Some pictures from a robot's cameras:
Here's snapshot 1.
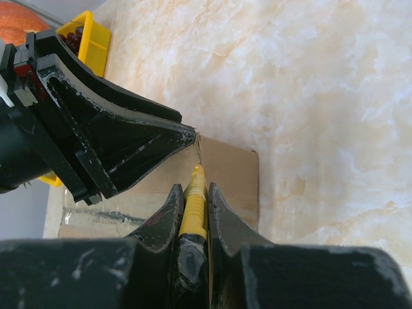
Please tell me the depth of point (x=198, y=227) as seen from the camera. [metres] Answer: 0.087 m
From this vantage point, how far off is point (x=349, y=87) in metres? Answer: 0.239 m
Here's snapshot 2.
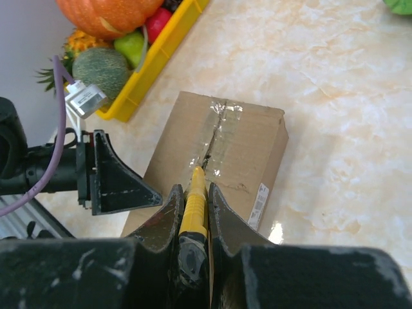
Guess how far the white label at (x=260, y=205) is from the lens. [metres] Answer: 0.338 m
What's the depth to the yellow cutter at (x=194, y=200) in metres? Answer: 0.115 m
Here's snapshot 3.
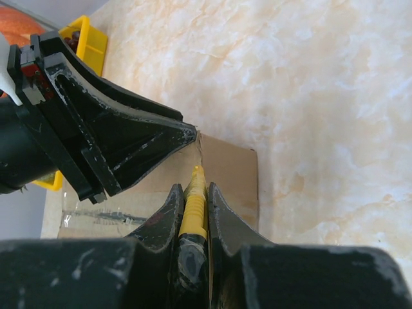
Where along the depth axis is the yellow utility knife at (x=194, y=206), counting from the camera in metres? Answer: 0.107 m
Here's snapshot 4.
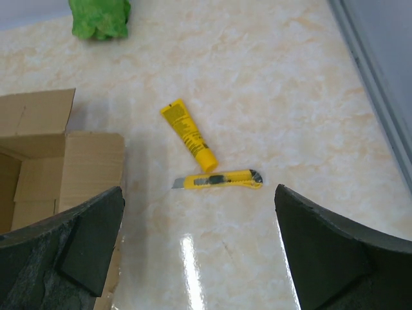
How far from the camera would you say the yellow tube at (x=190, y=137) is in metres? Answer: 0.426 m
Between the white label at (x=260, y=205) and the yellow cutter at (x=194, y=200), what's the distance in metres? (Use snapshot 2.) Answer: 0.241 m
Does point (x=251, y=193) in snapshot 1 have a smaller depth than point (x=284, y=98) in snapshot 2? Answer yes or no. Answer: Yes
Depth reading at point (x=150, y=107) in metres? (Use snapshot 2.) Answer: 0.542 m
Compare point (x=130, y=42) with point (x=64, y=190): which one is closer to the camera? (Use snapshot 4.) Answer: Point (x=64, y=190)
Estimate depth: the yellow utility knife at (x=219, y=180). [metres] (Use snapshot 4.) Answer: 0.413 m
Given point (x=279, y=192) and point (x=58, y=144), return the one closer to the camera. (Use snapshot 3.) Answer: Point (x=58, y=144)
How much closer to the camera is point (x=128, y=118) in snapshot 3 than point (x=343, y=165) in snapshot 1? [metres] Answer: 0.068 m
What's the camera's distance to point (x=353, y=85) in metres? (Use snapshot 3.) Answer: 0.242 m
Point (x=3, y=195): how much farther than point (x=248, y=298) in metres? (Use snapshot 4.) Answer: 0.061 m
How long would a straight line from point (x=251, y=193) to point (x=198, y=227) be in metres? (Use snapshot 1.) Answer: 0.193 m
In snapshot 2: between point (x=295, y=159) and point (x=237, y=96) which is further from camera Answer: Point (x=237, y=96)
